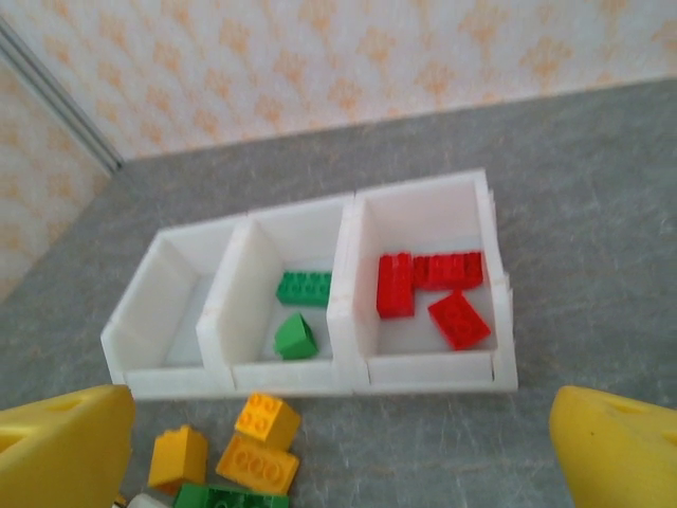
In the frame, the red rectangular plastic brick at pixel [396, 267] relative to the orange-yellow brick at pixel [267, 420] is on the right.
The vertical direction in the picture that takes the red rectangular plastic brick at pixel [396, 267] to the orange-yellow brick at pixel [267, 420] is down.
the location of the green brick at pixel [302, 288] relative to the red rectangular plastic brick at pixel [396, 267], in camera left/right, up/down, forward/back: 0.092 m left, 0.022 m down and 0.025 m forward
